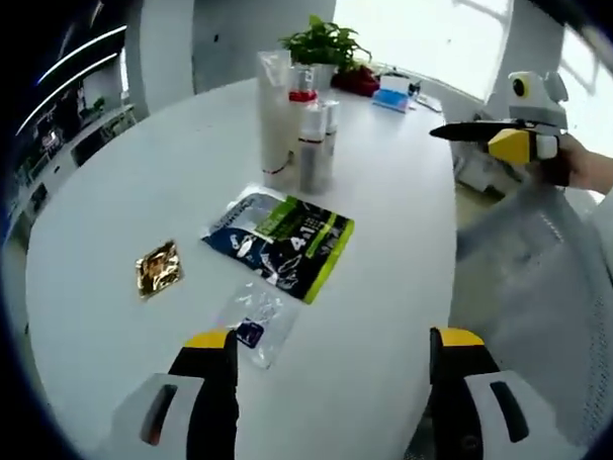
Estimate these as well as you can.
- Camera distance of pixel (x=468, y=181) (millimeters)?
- Pixel (x=468, y=181) lies at roughly 1630 mm from the camera.
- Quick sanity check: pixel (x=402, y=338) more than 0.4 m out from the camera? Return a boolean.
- False
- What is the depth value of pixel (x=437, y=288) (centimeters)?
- From the viewpoint of this photo, pixel (x=437, y=288) is 20.2 cm away.
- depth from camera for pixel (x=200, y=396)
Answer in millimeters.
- Along the camera's viewing axis, pixel (x=200, y=396) is 53 mm out.
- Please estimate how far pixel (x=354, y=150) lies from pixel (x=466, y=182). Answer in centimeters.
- The 3D distance between pixel (x=354, y=150) and pixel (x=466, y=182) comes to 196.2 cm.
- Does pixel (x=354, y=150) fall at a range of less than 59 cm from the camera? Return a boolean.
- True
